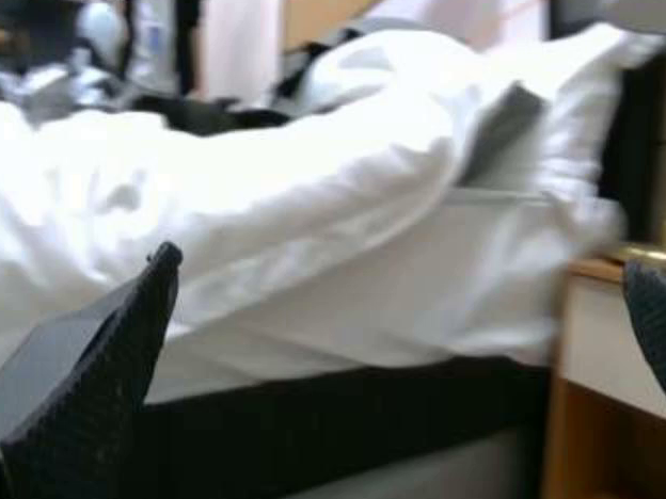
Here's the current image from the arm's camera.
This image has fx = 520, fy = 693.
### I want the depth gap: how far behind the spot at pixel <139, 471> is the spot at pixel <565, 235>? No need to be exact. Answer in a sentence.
The additional distance from the camera to the spot at pixel <565, 235>, beyond the spot at pixel <139, 471>, is 338 mm.

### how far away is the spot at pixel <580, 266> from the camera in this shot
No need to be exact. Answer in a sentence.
In camera coordinates, the spot at pixel <580, 266> has a depth of 851 mm.

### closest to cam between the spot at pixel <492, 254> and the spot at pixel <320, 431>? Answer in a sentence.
Comparing the spot at pixel <492, 254> and the spot at pixel <320, 431>, the smaller distance from the camera belongs to the spot at pixel <320, 431>.

